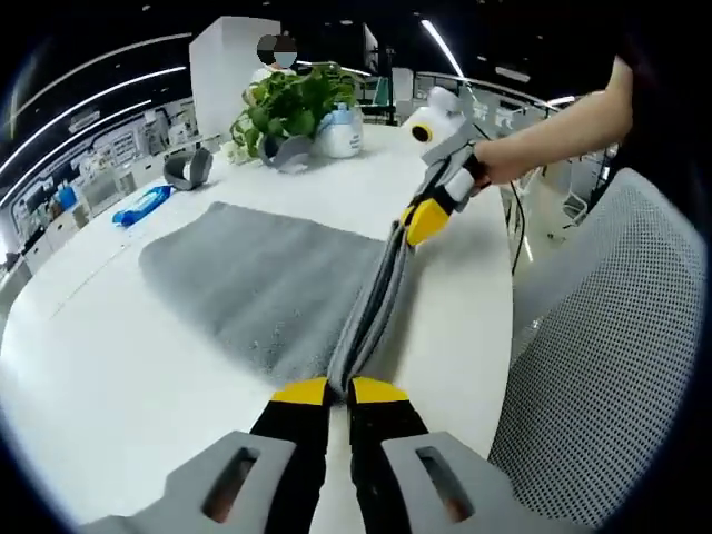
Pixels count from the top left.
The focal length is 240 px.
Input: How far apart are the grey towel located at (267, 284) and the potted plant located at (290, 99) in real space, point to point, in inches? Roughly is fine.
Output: about 21 inches
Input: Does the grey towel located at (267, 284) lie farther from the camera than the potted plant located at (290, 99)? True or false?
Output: false
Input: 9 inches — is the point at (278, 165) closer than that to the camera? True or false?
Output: false
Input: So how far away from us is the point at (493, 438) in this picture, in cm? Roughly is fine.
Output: about 11 centimetres
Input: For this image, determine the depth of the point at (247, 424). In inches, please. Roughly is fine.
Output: about 5 inches
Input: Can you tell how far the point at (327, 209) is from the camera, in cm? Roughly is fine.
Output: about 35 centimetres
